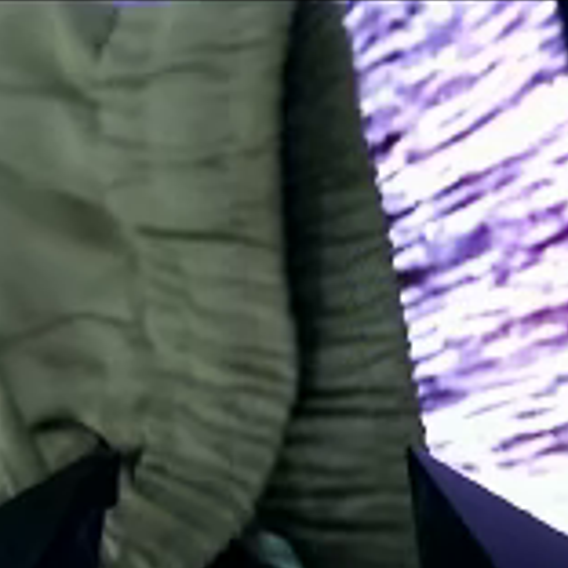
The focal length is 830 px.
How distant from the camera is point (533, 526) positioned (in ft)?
0.418

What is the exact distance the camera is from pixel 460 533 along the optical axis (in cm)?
13.2

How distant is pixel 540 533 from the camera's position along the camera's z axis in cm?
12.5

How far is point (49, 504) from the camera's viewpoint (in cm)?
13.2

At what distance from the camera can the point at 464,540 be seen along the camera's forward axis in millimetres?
130
